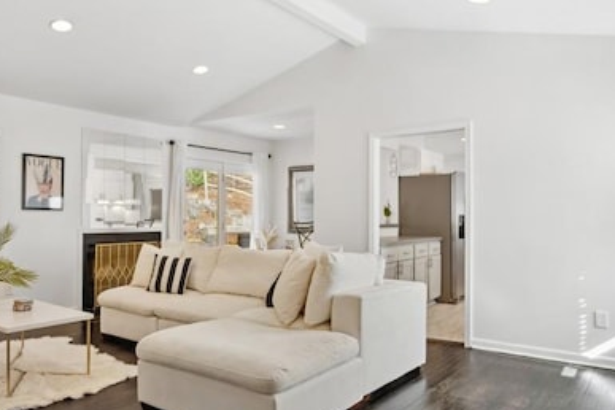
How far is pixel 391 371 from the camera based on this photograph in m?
3.43

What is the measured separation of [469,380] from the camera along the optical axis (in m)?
3.75

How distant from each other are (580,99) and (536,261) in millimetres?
1309

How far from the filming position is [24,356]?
3.89 meters

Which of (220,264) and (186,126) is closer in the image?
(220,264)

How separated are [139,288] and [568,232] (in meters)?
3.66

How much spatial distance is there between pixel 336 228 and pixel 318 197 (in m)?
0.39

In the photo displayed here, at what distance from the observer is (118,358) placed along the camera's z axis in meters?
4.01

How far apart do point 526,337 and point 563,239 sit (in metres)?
0.86

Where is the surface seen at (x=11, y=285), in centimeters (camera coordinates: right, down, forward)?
(-230, 62, 392)

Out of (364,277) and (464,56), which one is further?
(464,56)

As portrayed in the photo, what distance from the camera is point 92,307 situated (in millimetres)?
5846

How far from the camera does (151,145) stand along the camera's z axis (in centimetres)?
663

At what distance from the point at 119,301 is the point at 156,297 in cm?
34

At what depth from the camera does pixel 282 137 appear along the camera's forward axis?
8.29m

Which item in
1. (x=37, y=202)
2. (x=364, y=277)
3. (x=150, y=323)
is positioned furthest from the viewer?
(x=37, y=202)

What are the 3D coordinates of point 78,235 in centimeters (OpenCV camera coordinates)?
(-256, 35, 571)

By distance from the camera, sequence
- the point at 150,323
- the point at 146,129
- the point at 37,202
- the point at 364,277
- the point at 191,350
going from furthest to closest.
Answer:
the point at 146,129, the point at 37,202, the point at 150,323, the point at 364,277, the point at 191,350

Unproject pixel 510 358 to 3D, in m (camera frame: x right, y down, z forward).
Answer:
(1.62, 1.23, 4.36)

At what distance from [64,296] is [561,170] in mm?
4977

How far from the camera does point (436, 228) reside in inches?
275

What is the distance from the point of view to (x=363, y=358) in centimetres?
310

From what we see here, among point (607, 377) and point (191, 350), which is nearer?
point (191, 350)
